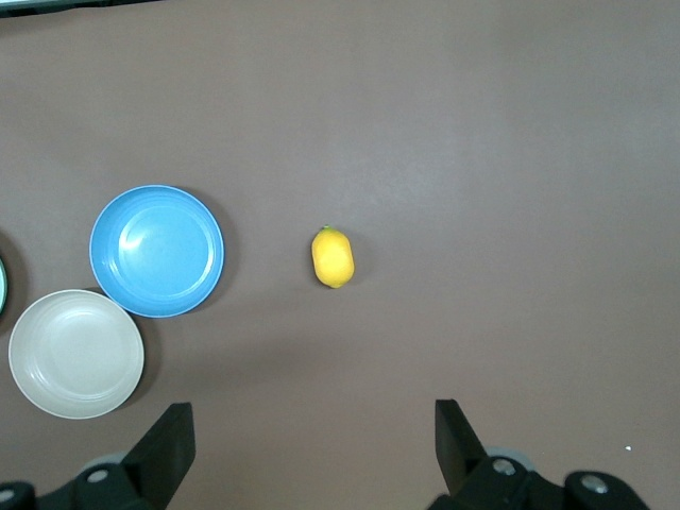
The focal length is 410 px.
In terms of actual physical length, which is longer, the lemon at 332,250 or the blue plate at 156,244?

The blue plate.

Horizontally in the image, is the blue plate at 156,244 on the left or the right of the lemon at 332,250?

Left.

